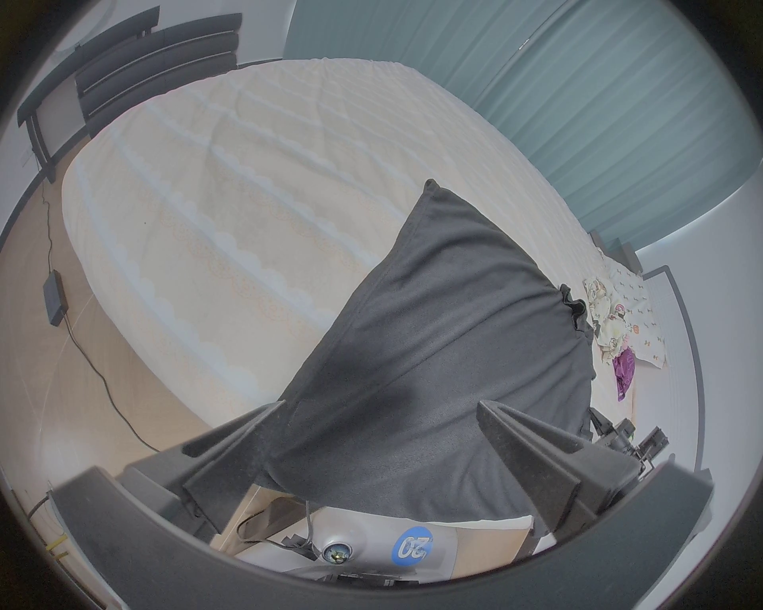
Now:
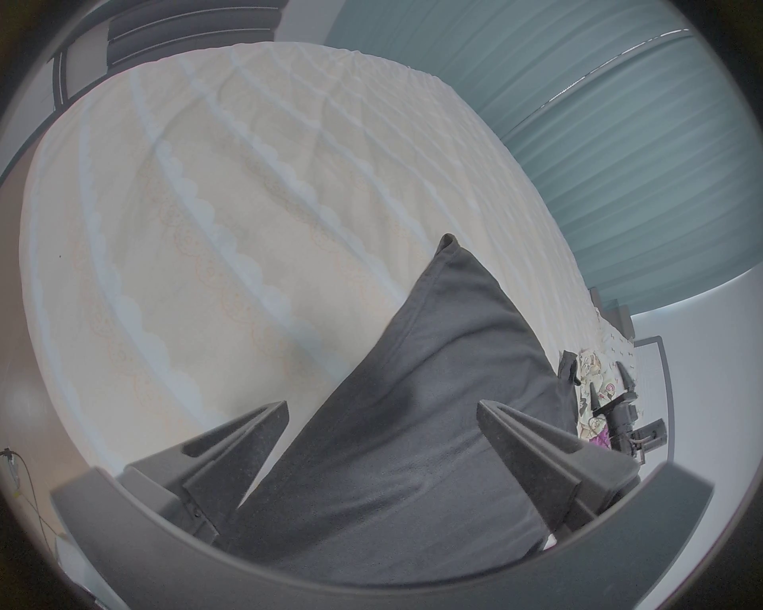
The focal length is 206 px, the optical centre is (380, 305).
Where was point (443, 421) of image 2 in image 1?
[455, 299]
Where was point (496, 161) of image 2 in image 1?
[467, 125]
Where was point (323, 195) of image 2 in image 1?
[339, 165]
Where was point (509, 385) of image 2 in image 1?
[507, 286]
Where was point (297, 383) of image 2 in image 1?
[348, 268]
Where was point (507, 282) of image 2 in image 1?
[489, 213]
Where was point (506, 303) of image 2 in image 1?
[489, 224]
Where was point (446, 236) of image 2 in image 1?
[428, 181]
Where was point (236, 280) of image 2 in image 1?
[298, 214]
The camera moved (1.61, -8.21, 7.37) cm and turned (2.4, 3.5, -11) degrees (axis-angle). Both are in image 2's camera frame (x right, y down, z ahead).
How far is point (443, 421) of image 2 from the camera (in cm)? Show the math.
Same point in image 1: (455, 299)
Lens distortion: too large to triangulate
Depth by eye ≈ 16.1 cm
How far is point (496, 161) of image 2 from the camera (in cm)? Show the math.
Same point in image 1: (467, 125)
Lens distortion: too large to triangulate
Depth by eye ≈ 50.8 cm
